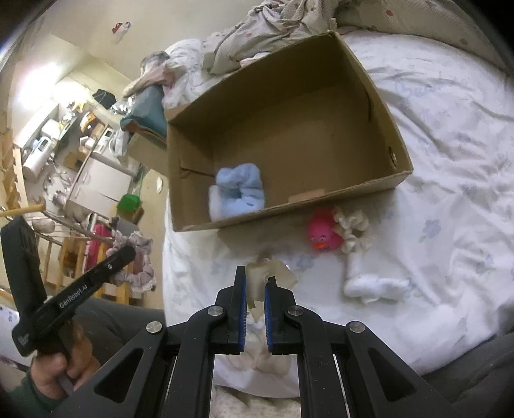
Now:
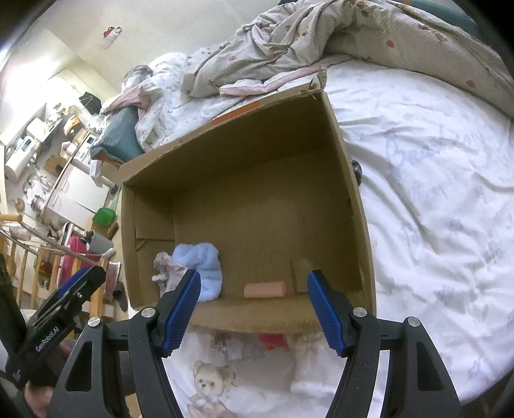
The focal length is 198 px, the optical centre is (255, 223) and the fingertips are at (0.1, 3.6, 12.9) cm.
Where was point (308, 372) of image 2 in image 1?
[361, 267]
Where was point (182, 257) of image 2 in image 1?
[226, 176]
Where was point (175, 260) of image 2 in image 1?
[219, 179]
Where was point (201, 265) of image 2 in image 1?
[244, 183]
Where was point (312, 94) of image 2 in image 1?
[328, 33]
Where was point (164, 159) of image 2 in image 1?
[205, 97]
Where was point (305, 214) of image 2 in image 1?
[334, 130]
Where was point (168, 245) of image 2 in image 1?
[208, 179]
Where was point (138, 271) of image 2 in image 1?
[181, 197]
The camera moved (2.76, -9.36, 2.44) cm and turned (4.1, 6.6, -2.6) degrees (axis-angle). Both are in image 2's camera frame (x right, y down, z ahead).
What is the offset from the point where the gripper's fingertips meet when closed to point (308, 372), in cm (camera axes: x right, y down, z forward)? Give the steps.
In image 1: (361, 267)
Lens distortion: too large to triangulate
Depth ≈ 16.1 cm
Right of the camera ≈ 5.6 cm
Down from the camera ≈ 15.9 cm
From the fingertips = (right, down, depth) - fingertips = (5.6, 15.9, 16.1) - (0.1, 3.6, 12.9) = (5.5, 12.3, 3.2) cm
Between the fingers? no
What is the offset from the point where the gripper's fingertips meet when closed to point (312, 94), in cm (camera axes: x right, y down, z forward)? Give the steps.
In image 1: (328, 33)
Lens distortion: too large to triangulate
Depth ≈ 13.2 cm
Right of the camera ≈ 4.6 cm
Down from the camera ≈ -10.5 cm
From the fingertips = (right, down, depth) - fingertips = (4.6, -10.5, 13.2) - (0.1, 3.6, 12.9) = (4.5, -14.1, 0.3) cm
Between the fingers? no
